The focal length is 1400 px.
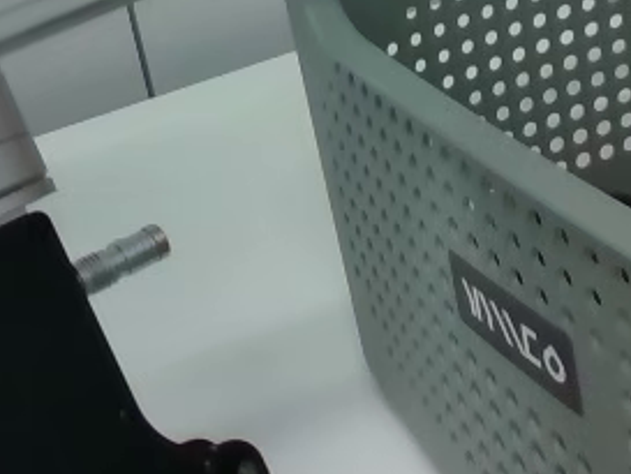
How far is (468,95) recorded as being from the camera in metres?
0.523

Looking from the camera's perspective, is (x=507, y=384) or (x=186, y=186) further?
(x=186, y=186)

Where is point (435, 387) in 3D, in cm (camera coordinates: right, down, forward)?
(3.5, 4.4, 42.4)

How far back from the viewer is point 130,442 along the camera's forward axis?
0.318m

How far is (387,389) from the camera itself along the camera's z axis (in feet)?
1.590

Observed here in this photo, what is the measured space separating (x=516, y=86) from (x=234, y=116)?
0.758ft

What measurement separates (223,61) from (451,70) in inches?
13.45

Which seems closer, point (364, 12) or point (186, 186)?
point (364, 12)

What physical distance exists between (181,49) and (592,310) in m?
0.551

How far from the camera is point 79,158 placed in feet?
2.357

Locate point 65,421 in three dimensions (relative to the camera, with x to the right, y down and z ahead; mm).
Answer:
(-55, 41, 310)

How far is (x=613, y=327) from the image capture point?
0.304 m

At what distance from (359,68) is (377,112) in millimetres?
20

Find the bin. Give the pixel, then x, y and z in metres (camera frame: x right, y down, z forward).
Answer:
(565,255), at (0.053, 0.004, 0.310)

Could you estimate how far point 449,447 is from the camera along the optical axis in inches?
16.95

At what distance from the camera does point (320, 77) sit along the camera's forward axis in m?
0.431

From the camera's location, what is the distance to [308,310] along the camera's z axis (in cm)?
55.9

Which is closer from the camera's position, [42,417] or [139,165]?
[42,417]
